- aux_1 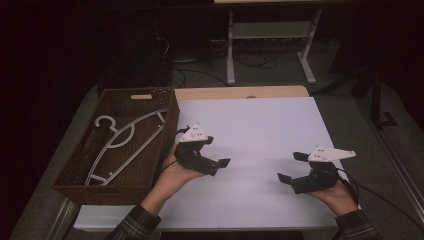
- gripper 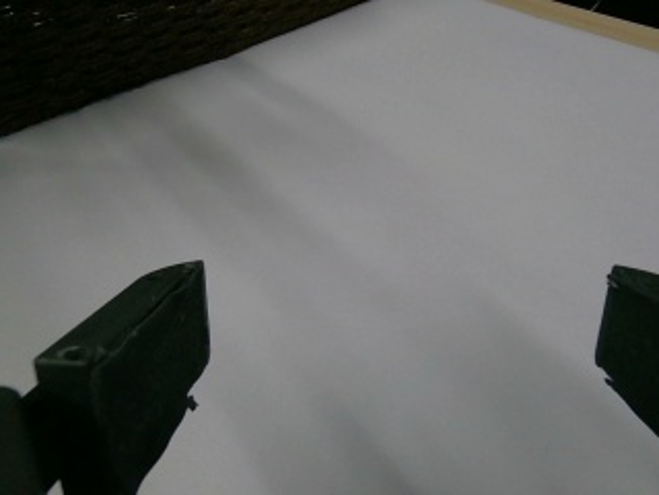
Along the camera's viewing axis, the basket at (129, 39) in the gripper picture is 35.1 cm out.
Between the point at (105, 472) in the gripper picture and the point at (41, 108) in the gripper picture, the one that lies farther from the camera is the point at (41, 108) in the gripper picture.
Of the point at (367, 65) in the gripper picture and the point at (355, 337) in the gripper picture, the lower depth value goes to the point at (355, 337) in the gripper picture.
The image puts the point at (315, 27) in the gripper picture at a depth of 42.2 cm.
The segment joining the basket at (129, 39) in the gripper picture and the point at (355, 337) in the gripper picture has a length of 29.9 cm.
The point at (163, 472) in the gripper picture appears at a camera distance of 17.3 cm.
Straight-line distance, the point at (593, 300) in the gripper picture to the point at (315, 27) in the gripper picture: 34.9 cm.
